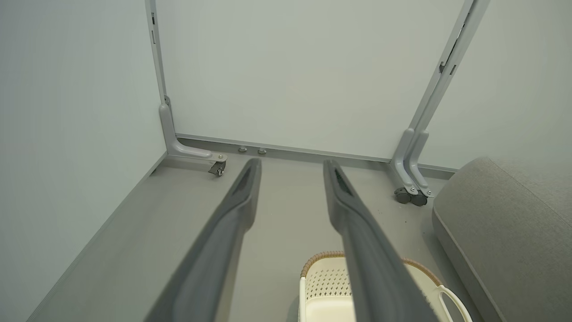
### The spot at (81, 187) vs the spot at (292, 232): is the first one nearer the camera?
Yes.

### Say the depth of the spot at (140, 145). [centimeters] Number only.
60.5

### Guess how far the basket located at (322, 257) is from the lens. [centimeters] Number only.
44.9

